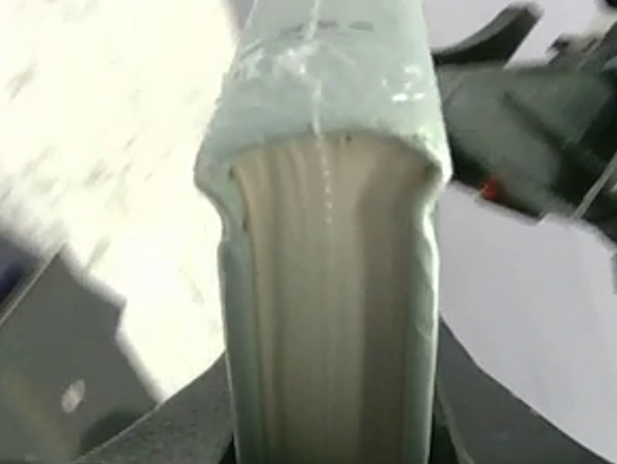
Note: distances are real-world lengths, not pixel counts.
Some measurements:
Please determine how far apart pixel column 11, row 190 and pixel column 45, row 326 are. Straight line: 12.1 centimetres.
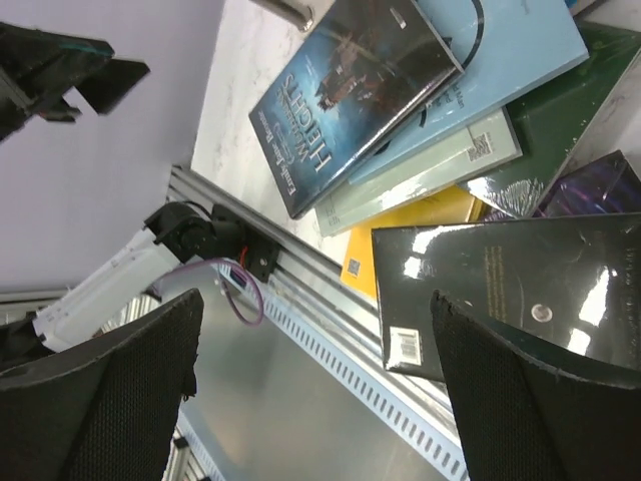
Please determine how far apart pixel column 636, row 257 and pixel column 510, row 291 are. Straight line: 8.5 centimetres.
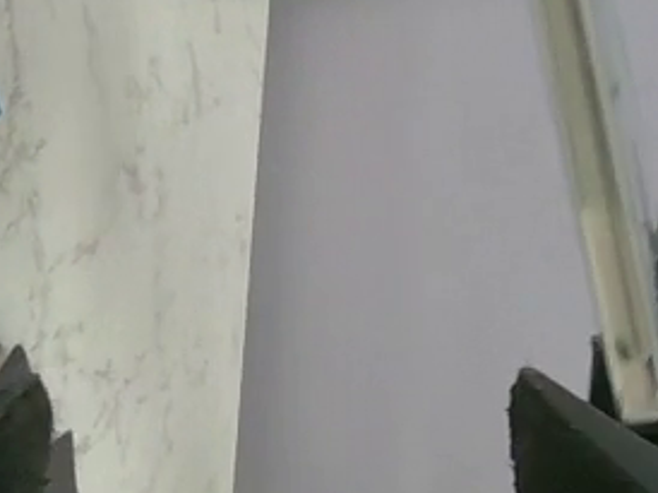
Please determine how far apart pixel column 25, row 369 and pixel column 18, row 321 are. Straight line: 5.3 centimetres.
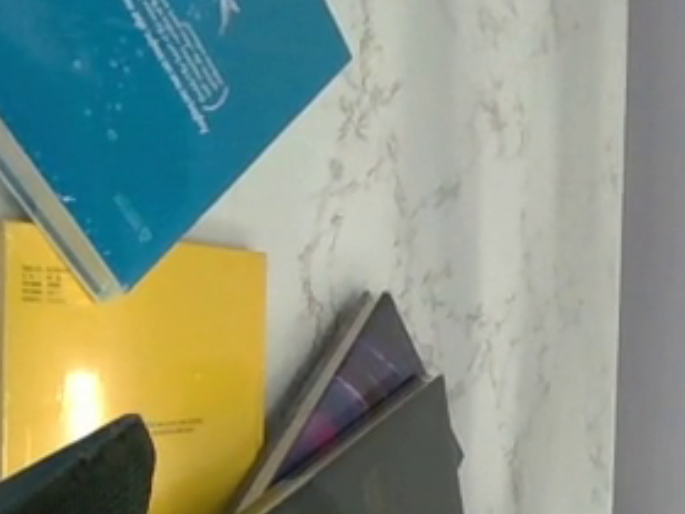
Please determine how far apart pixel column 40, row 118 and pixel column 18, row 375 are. Straight line: 10.2 centimetres.
